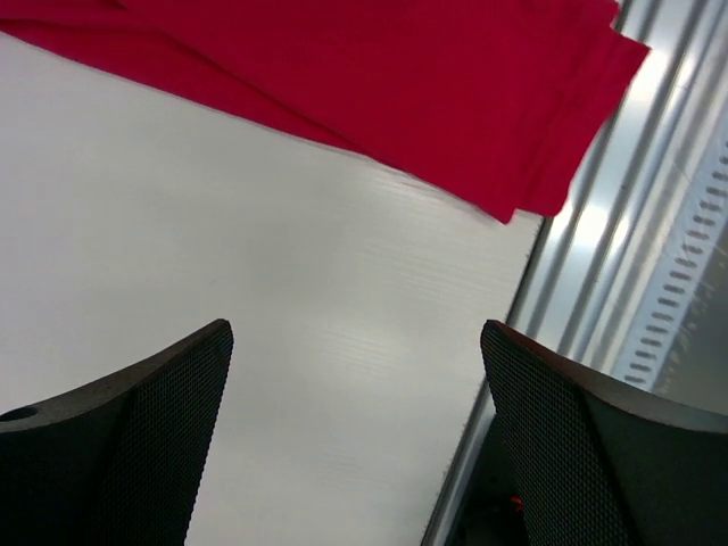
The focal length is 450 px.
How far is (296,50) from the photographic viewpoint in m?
0.287

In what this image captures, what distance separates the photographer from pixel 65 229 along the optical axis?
313mm

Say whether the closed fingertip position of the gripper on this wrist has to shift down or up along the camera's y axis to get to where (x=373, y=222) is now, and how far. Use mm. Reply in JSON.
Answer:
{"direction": "up", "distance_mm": 56}

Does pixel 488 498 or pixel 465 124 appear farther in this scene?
pixel 488 498

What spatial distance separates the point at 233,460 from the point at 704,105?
1.445ft

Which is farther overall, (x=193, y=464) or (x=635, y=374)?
(x=635, y=374)

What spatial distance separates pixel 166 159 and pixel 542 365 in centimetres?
28.6

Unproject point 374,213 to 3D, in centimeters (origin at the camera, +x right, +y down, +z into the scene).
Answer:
(0.7, -4.4, 31.9)

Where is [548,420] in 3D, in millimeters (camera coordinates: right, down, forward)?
(41, 32, 99)

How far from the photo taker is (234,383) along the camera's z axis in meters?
0.346

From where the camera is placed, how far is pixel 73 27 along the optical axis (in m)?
0.277

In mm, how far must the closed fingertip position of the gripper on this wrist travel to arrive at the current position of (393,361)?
205

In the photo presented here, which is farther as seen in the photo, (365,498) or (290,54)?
(365,498)

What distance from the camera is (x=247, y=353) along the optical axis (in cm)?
34.0

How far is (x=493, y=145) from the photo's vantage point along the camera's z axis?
30.4 centimetres

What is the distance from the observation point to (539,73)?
0.296 meters

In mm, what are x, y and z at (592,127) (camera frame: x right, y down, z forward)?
(157, -102, 306)

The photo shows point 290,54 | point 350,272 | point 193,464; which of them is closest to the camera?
point 193,464

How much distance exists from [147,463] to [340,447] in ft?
0.954

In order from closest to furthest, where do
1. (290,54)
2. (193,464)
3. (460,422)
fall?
(193,464) < (290,54) < (460,422)

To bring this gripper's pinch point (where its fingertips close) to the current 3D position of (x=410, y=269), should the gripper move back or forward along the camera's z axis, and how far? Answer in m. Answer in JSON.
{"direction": "forward", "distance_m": 0.181}

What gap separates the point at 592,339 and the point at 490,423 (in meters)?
0.104

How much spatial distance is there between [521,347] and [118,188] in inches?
11.66

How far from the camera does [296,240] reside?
321mm

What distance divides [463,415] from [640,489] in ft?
1.008

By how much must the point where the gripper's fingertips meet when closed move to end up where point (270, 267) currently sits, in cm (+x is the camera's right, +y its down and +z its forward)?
(-6.6, -2.4, 17.6)

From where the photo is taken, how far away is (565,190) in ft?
1.017
